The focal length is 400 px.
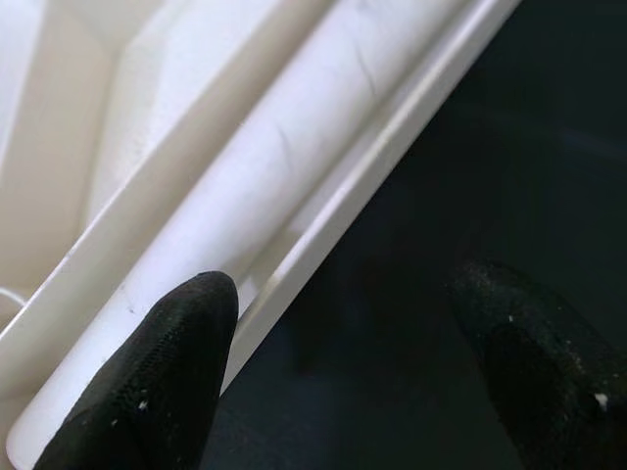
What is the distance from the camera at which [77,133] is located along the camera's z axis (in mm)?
181

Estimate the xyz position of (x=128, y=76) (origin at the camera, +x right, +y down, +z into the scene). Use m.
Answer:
(-0.091, -0.075, 0.193)

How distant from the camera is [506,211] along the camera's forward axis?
0.14m

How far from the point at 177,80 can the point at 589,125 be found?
17.1cm

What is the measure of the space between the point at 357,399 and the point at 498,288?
0.08 metres

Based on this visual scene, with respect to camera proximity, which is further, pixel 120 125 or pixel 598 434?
pixel 120 125

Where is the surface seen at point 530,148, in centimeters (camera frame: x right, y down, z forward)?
(8.1, -3.1, 14.8)

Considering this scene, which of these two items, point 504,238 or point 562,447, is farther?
point 504,238

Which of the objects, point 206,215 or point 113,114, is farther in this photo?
point 113,114

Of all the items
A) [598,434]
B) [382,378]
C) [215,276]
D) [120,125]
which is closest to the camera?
[598,434]

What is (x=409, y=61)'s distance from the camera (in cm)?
11.4

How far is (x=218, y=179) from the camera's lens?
0.396ft

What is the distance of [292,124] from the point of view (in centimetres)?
11.3

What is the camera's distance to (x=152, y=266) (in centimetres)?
11.6

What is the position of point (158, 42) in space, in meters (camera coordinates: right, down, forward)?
(-0.076, -0.092, 0.193)

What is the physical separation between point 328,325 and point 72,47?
17.1cm

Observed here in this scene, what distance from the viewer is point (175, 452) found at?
0.07 metres

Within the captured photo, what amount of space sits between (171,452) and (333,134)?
3.33 inches

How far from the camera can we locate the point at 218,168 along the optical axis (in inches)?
4.78

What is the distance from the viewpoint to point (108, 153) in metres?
0.19

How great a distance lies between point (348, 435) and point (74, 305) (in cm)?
9.9

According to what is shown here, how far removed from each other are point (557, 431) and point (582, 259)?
94mm

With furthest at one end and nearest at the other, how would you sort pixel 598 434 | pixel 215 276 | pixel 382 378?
1. pixel 382 378
2. pixel 215 276
3. pixel 598 434
